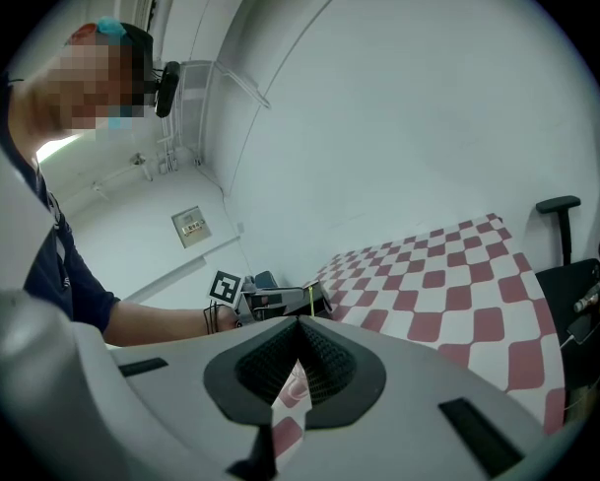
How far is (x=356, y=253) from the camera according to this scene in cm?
93.1

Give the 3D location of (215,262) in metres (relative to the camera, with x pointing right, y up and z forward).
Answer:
(-1.328, -0.344, 2.134)

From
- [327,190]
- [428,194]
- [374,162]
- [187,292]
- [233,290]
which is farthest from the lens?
[187,292]

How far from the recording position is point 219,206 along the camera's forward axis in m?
2.324

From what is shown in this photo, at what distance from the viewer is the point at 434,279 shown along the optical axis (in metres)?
0.344

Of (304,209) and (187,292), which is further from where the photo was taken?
(187,292)

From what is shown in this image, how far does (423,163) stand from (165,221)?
290.4 centimetres

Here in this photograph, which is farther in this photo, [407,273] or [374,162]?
[374,162]

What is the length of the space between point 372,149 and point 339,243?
659 mm

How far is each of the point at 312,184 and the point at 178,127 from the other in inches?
82.45

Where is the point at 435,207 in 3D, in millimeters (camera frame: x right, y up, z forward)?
(628, 155, 541)

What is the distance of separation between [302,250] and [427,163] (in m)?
1.178

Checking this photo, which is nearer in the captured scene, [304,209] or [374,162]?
[374,162]

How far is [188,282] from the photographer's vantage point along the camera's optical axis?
1.865 m

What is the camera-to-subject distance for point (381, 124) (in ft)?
1.791

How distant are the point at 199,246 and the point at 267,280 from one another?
1216 mm

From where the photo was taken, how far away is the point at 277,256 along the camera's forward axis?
1.925 meters

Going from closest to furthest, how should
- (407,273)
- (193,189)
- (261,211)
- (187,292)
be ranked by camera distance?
(407,273)
(261,211)
(187,292)
(193,189)

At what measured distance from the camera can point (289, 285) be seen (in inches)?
82.42

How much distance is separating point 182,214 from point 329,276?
239.7 centimetres

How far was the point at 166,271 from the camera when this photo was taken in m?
1.684

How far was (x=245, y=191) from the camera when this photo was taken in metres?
1.753

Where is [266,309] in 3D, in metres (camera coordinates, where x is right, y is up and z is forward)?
(-0.074, -0.154, 0.308)
